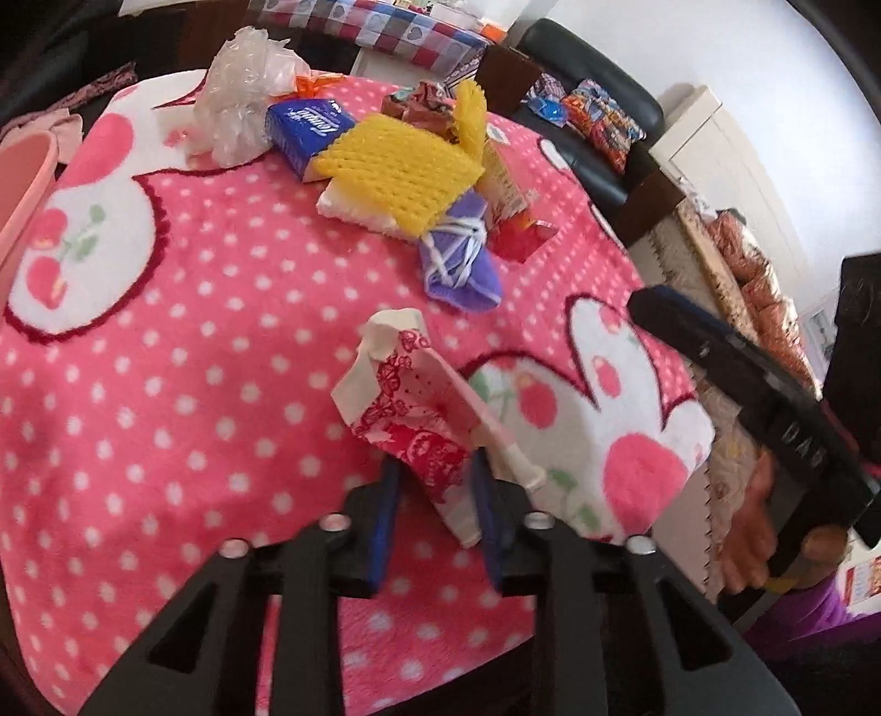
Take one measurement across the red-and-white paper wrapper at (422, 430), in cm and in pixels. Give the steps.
Actual size ≈ 3.5 cm
Edges: (392, 454), (474, 390)
Size in the image = √((474 − 392)² + (454 − 390)²) = 104 px
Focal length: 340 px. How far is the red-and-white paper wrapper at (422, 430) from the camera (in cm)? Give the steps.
Distance = focal length × actual size ÷ size in the image = 340 × 3.5 ÷ 104 = 11.4 cm
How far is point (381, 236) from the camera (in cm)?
18.0
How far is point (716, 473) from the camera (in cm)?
63.4
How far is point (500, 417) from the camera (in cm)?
16.4
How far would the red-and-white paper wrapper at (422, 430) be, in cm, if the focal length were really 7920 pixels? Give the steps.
Distance = focal length × actual size ÷ size in the image = 7920 × 3.5 ÷ 104 = 266.5 cm
